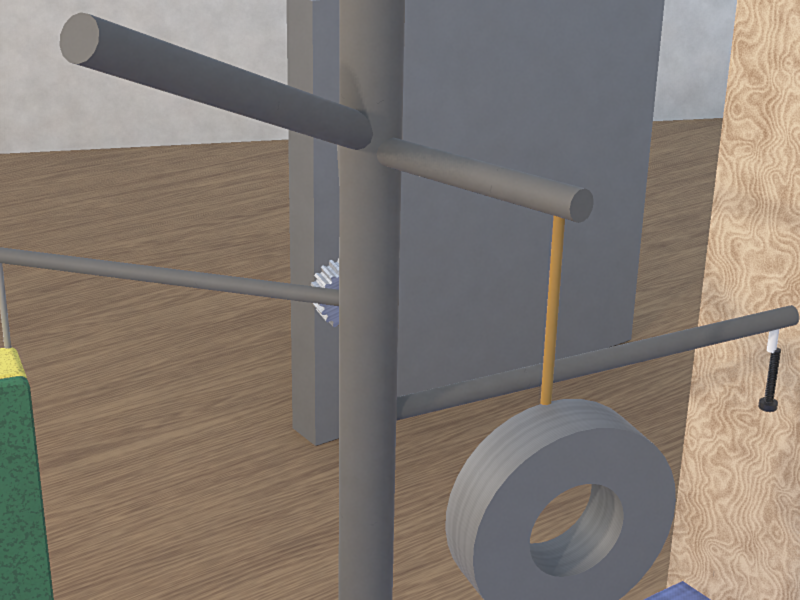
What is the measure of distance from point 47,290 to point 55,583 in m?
1.026

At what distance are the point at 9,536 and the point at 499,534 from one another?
0.209 meters

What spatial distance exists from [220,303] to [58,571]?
927 mm

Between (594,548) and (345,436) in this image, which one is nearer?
(594,548)

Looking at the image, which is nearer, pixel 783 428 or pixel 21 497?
pixel 21 497

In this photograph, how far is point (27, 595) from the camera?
0.521 metres

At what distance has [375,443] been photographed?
0.477m

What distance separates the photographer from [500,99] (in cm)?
221.7

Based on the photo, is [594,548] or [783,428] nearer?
[594,548]

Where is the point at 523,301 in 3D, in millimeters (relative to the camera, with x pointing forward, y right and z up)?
(2414, 218, -3)

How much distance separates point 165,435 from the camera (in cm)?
226.7

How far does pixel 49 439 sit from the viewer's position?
2248mm

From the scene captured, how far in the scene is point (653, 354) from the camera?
51.7cm

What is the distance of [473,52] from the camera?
214.9 centimetres

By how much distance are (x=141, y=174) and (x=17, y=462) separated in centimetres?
303.8

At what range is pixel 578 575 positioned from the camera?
1.359 ft

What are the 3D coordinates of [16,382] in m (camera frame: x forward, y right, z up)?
(0.486, -0.137, -0.029)
